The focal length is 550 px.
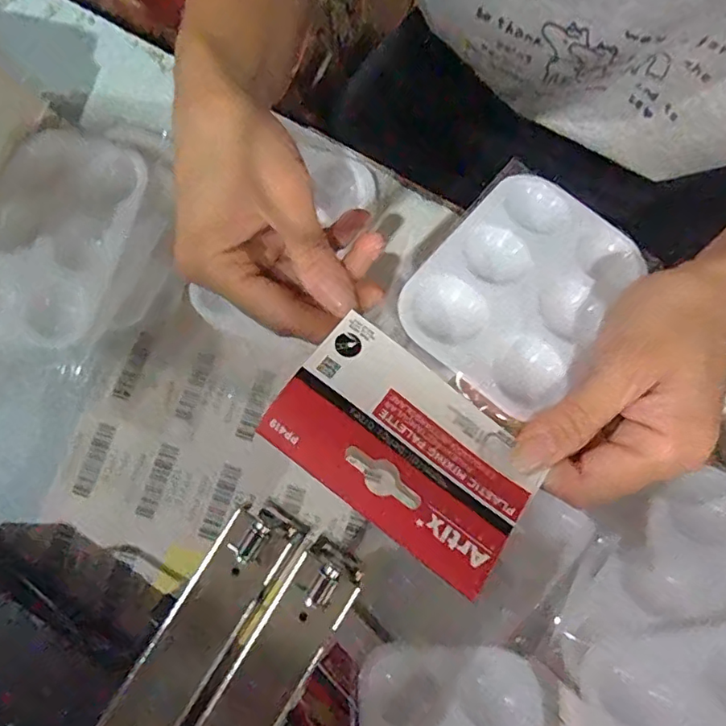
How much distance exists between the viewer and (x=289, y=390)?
0.690 feet

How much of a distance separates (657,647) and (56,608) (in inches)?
11.58

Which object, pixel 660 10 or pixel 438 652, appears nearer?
pixel 660 10

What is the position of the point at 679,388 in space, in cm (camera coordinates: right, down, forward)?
(11.3, 0.9, 19.6)

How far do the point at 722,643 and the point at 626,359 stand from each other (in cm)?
12.6

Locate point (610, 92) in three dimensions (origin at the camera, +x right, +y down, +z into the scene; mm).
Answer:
(136, -149, 301)

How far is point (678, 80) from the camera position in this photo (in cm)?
27.2

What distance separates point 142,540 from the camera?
1.035ft

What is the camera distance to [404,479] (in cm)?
20.3

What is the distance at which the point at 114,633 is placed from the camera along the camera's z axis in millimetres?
292

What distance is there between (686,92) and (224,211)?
0.772ft

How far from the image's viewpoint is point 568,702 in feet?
0.825

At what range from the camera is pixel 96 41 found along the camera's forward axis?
39.0 centimetres

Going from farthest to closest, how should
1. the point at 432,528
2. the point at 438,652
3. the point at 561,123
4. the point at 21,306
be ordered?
the point at 561,123 > the point at 21,306 > the point at 438,652 > the point at 432,528

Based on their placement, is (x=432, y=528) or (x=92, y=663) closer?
(x=432, y=528)

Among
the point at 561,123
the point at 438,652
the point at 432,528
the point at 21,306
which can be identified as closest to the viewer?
the point at 432,528

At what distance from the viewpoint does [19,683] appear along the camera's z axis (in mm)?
268

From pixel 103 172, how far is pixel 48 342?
10.4 centimetres

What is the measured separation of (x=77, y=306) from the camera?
0.297m

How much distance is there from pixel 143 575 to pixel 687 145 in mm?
379

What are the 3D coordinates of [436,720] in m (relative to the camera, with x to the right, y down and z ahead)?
(0.035, 0.172, 0.263)

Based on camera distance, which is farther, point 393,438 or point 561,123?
point 561,123

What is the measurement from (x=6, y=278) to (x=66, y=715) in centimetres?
22.6
